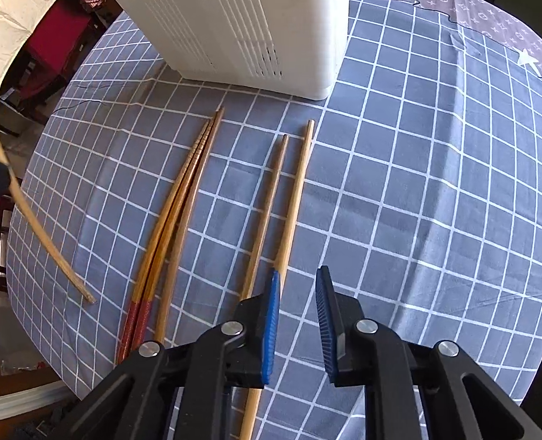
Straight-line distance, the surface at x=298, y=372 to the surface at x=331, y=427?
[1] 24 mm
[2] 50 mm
2
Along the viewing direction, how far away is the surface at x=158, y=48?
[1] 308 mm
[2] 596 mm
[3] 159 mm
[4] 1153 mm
3
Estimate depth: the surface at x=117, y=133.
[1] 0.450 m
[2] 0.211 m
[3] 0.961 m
2
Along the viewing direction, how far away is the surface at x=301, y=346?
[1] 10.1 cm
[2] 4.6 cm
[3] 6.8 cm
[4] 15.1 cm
4
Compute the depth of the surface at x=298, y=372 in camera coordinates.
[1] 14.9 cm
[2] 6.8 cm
1
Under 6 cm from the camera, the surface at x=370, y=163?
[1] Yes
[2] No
2
